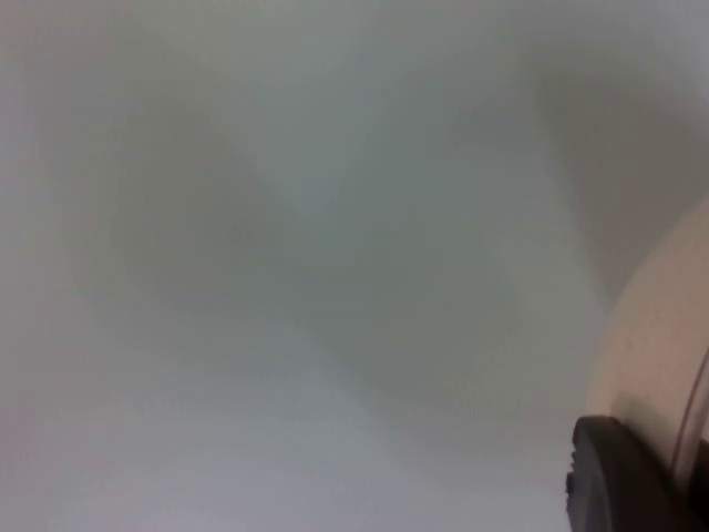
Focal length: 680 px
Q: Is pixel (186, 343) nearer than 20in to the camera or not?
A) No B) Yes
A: B
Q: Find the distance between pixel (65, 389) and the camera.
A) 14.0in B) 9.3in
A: B
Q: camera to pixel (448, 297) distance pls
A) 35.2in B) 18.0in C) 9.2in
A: C
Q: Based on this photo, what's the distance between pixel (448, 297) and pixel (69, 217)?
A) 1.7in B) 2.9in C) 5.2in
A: C
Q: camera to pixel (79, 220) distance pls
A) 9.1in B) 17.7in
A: A
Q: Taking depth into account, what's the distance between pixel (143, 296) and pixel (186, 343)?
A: 0.9in
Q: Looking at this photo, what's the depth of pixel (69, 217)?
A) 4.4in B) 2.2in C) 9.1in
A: C
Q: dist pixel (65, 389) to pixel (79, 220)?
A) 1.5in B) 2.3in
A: B
